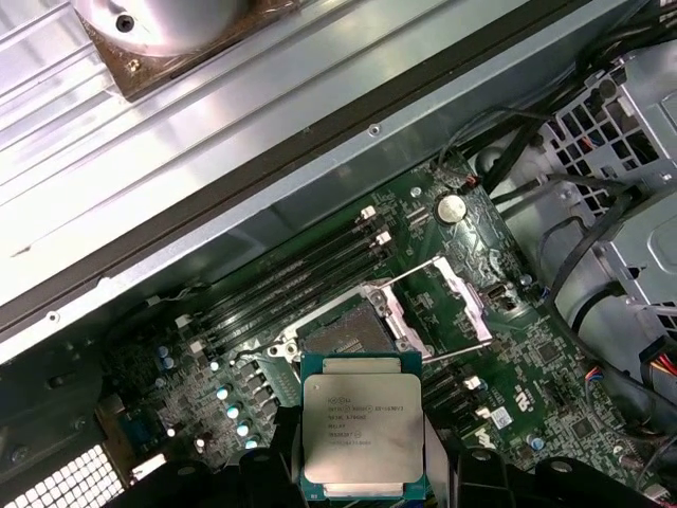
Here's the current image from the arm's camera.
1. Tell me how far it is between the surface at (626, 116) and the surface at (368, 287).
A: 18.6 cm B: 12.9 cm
A
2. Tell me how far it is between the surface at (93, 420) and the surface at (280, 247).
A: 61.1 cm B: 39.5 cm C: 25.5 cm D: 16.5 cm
D
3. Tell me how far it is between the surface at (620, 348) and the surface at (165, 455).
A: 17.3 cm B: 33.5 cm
B
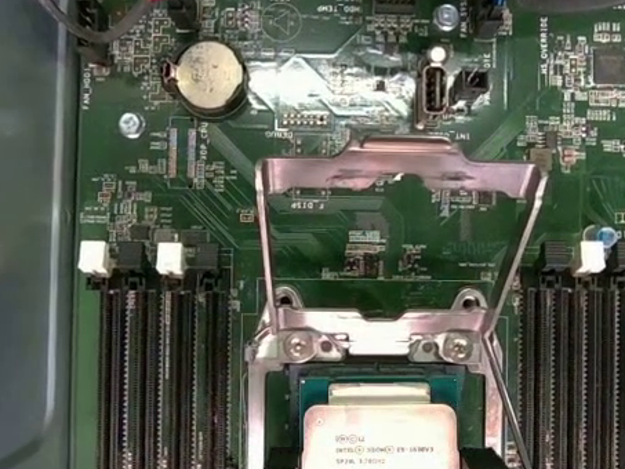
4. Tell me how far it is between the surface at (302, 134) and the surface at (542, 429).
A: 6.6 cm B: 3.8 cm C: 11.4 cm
C
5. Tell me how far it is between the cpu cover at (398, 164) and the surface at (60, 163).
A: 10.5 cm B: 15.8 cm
A
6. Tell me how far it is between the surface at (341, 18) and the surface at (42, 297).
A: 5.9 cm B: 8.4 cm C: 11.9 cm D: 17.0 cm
C
